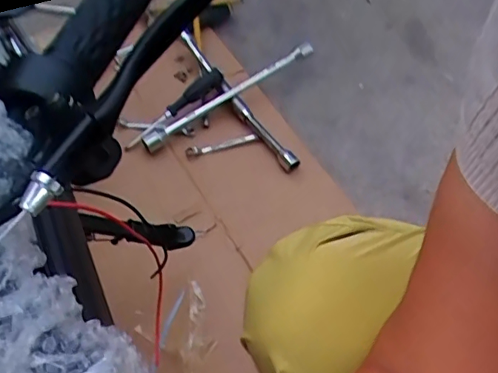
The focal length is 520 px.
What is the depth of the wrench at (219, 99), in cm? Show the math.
Opposite edges: (142, 141), (299, 160)
Real span across the line of sight ≈ 28.0 cm
Span in pixels = √((299 − 142)² + (160 − 141)²) = 158 px
Distance = focal length × real span ÷ span in pixels = 520 × 28.0 ÷ 158 = 92.2 cm
